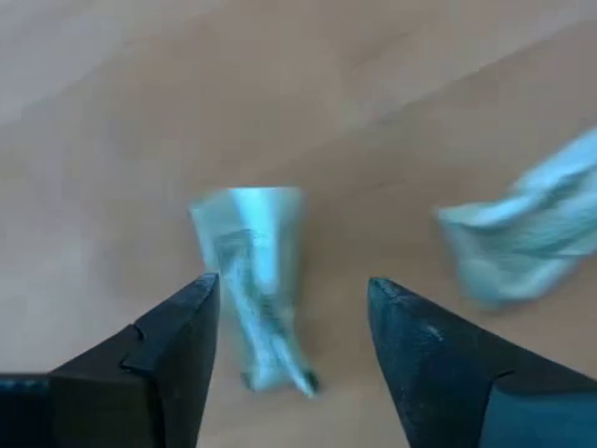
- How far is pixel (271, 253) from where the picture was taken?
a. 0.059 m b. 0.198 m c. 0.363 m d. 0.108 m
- d.
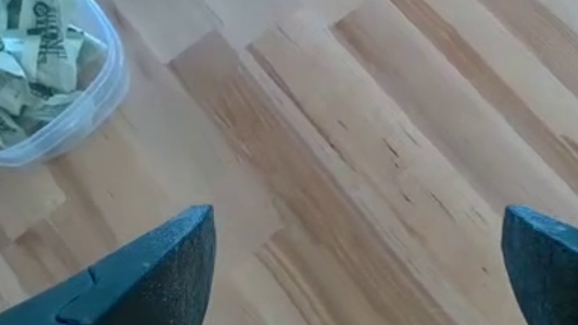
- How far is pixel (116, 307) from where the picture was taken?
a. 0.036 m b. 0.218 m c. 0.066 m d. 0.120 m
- c.
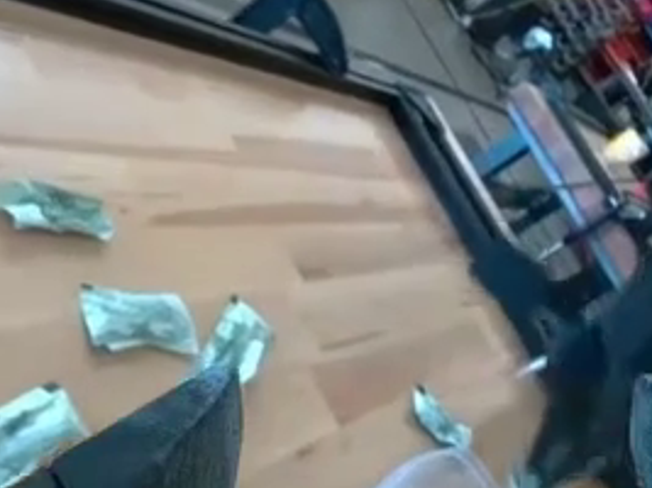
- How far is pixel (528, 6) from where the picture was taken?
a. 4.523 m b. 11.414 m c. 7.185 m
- a.
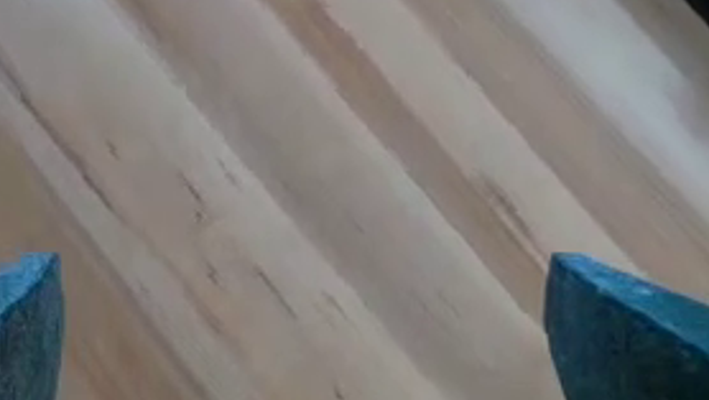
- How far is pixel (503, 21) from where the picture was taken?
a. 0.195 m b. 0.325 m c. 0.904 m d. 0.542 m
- b.
